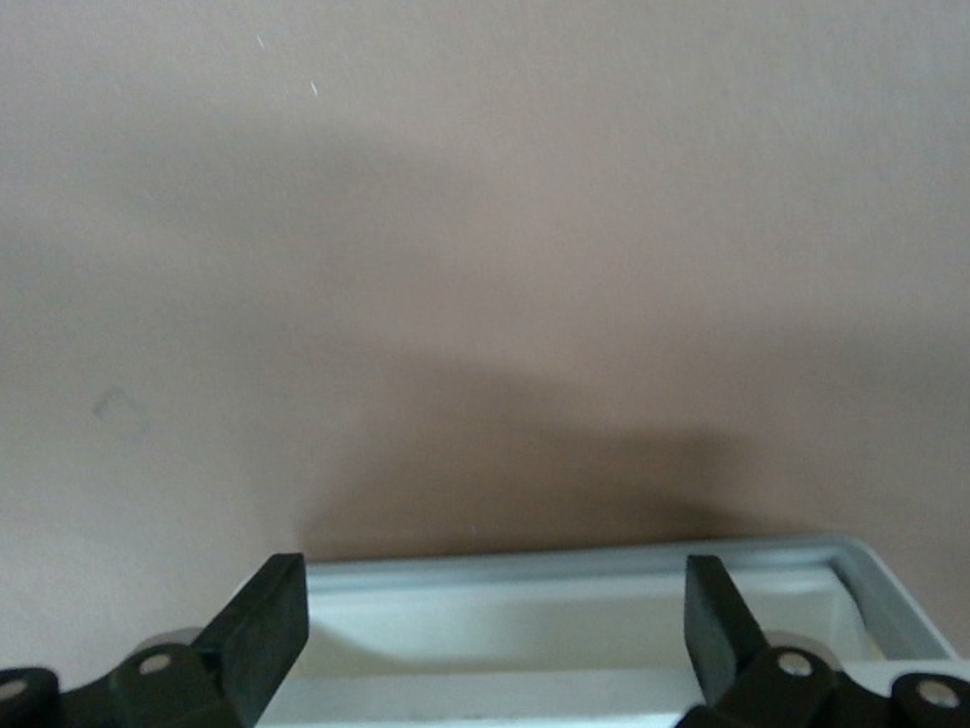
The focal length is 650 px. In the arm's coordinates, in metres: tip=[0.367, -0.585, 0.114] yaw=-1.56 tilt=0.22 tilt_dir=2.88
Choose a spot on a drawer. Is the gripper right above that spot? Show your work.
Drawer: pixel (598, 624)
Going straight down, the gripper lands at: (528, 410)
Error right in the image ≈ 0.031 m
Error up in the image ≈ -0.094 m
Image right, in the arm's axes = (cos(yaw), sin(yaw)) = (cos(-1.56), sin(-1.56)) = (0.011, -1.000)
Image up, in the arm's axes = (-sin(yaw), cos(yaw)) = (1.000, 0.011)
Move = error right × image right + error up × image up = 0.031 × (0.011, -1.000) + (-0.094) × (1.000, 0.011) = (-0.094, -0.032) m
New position = tip + move = (0.367, -0.585) + (-0.094, -0.032) = (0.273, -0.617) m
Distance to move = √((-0.094)² + (-0.032)²) = 0.099 m
Lined up (within 0.02 m)? 0.099 ≥ 0.02, so no
